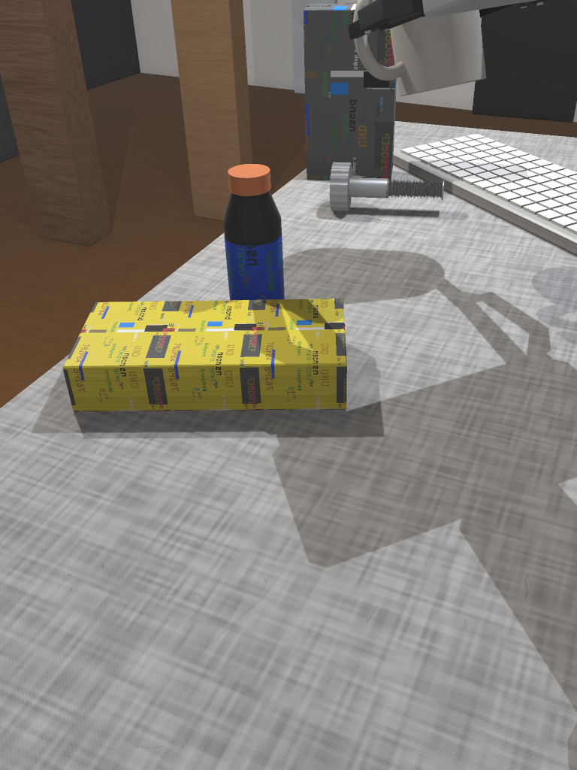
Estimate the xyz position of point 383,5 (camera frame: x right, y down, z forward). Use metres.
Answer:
(0.060, -0.238, 0.476)

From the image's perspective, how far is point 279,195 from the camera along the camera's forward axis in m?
0.821

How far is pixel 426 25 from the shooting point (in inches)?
22.34

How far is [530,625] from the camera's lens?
355 millimetres

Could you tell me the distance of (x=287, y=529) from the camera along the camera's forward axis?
1.349 feet

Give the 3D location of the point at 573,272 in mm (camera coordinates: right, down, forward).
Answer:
(245, -96, 649)

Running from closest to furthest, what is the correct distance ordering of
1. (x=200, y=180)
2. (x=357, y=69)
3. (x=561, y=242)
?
(x=561, y=242) < (x=357, y=69) < (x=200, y=180)

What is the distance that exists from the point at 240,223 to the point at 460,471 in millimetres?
235

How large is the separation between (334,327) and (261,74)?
149.16 inches

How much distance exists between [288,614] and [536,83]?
337.7 cm

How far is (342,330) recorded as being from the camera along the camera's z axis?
0.511 m

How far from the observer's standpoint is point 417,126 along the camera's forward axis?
101.3 cm

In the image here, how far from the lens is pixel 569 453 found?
0.455m

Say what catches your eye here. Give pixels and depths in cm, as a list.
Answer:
- bolt [373, 187]: 75.5 cm
- bottle [253, 236]: 54.3 cm

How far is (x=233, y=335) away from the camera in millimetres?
511

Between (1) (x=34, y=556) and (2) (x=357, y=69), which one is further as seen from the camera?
(2) (x=357, y=69)

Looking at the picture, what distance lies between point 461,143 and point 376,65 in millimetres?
345

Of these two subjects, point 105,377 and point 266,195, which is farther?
point 266,195
